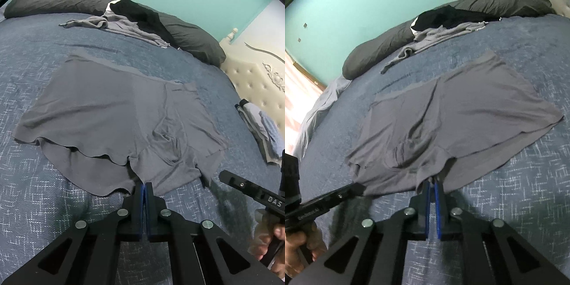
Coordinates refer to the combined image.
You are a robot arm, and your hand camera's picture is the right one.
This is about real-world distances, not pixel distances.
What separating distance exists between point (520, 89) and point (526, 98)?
0.069ft

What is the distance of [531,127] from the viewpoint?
131mm

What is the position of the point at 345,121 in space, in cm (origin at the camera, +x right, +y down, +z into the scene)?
(-32.7, -8.8, 46.6)

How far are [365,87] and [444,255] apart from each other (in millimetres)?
718

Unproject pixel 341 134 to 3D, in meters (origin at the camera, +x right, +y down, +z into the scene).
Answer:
(-0.310, -0.033, 0.418)

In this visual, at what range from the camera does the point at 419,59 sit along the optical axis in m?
0.457

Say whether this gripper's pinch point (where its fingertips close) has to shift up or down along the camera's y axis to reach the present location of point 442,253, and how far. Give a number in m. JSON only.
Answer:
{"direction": "down", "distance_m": 0.066}

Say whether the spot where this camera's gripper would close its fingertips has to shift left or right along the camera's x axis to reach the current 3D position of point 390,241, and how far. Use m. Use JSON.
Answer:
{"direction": "left", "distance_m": 0.024}

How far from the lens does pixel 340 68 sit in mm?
1270

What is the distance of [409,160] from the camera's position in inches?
7.26

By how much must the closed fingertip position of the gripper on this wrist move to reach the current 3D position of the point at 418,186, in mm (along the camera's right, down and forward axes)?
(-16, 8, 29)

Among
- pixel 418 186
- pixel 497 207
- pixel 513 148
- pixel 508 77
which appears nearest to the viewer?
pixel 497 207

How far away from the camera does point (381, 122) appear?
0.977 ft

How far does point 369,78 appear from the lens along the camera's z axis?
2.220ft

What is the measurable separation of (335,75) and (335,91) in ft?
1.990

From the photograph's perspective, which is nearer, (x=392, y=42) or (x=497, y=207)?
(x=497, y=207)

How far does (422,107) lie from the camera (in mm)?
249

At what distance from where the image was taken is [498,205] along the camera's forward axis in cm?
10.5

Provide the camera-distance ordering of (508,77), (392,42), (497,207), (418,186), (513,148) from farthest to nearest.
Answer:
(392,42), (508,77), (418,186), (513,148), (497,207)

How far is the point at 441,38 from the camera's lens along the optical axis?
507 millimetres

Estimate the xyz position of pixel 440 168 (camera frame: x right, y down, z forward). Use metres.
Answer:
(0.016, 0.031, 0.157)

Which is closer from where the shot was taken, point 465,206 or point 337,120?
point 465,206

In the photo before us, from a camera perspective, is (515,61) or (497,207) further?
(515,61)

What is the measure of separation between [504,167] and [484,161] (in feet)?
0.080

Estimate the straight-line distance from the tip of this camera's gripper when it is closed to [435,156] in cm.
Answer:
5.3

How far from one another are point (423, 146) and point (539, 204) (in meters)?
0.161

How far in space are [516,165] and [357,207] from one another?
25.2 cm
